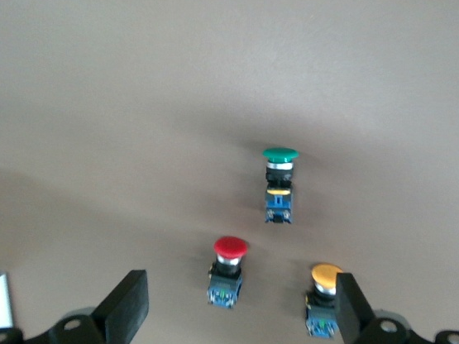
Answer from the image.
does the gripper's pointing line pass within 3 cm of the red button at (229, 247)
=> no
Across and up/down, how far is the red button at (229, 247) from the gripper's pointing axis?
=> left: 2.9 cm, down: 6.0 cm
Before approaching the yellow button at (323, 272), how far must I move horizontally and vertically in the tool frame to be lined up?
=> right: 8.0 cm, down: 8.9 cm
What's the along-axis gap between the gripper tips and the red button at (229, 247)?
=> 20.1 cm
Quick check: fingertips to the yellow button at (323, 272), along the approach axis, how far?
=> 19.6 cm
